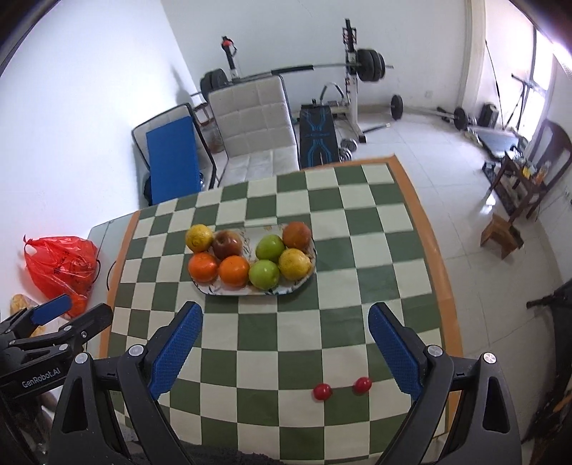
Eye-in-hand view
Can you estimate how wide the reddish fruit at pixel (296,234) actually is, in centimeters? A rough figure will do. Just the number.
6
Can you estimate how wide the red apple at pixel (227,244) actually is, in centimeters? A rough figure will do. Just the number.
6
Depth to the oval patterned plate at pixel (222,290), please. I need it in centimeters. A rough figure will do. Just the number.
42
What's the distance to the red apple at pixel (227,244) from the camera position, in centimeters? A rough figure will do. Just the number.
43
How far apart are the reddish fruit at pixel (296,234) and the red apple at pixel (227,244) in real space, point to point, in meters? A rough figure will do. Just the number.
0.14
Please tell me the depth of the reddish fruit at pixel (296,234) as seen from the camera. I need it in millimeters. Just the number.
403
